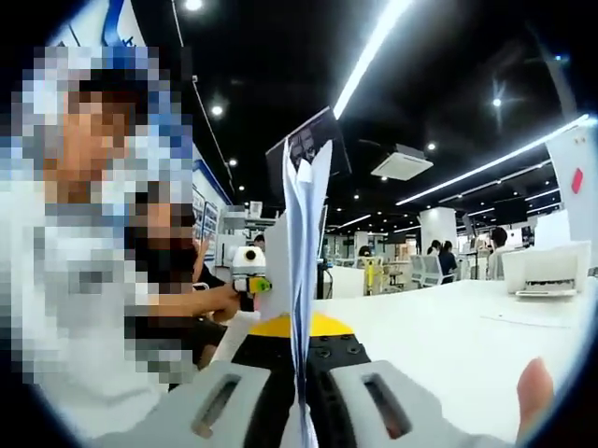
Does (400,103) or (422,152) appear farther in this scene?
(422,152)

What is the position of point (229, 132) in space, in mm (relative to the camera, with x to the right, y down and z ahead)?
(-1178, -1589, 2877)

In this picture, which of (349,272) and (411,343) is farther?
(349,272)

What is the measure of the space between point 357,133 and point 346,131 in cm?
20.1

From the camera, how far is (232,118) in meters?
2.544

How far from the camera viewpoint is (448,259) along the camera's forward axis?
242.0cm

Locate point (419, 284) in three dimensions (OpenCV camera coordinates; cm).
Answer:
(224.0, 108.3, 308.3)

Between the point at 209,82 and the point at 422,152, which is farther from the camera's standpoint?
the point at 422,152

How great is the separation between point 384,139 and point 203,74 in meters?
2.913

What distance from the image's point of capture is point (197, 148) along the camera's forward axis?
282.7cm

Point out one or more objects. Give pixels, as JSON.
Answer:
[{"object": "table", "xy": [449, 345]}, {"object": "white printer", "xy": [547, 271]}, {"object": "papers", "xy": [304, 252]}]

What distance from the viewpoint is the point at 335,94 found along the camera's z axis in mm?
2088

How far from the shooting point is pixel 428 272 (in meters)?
2.738

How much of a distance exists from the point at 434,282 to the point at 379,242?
2.538 metres

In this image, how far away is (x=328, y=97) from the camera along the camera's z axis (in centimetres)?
215.4

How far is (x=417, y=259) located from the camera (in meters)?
3.260

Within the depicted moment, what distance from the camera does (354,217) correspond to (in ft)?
16.852

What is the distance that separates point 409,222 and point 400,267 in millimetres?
1481
